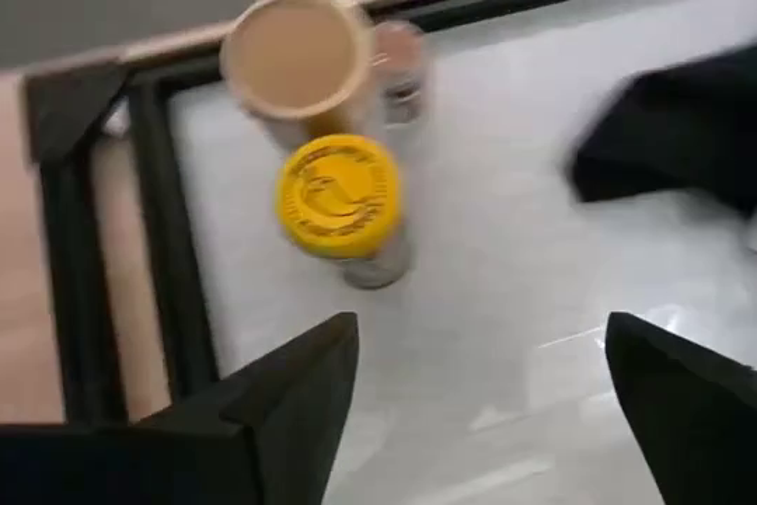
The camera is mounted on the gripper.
(1) From the tan-topped jar at (296, 56), is the gripper toward the left or right edge of the image?
Solution: right
(2) Which lateral side of the yellow-topped jar at (338, 197), as seen in the photo, are the fingertips on?
Solution: right
(3) Is the gripper to the left or right of the tiny brownish jar at (400, 63) in the image?
Solution: right
(4) After a forward step of 6 centimetres, would the gripper's fingertips sit beyond the tan-topped jar at (296, 56)?
Solution: No
(5) which way does the yellow-topped jar at (338, 197) move in the image to get to the tan-topped jar at (296, 56), up or down?
Solution: up
(6) Direction in the image for moving the tiny brownish jar at (400, 63) to the yellow-topped jar at (338, 197)? Answer up or down.
Solution: down
